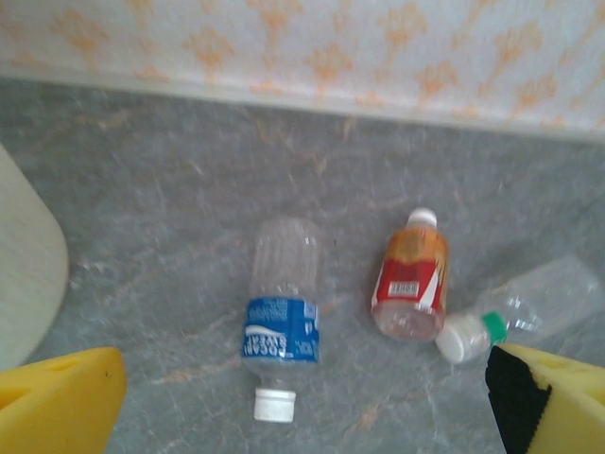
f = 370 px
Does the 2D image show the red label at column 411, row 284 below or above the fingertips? above
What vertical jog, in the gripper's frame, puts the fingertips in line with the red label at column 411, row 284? 10.6 cm down
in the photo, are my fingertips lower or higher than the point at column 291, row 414 higher
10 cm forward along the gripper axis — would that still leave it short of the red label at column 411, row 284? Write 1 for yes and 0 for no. 1
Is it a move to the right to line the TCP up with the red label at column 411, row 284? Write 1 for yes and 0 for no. 1
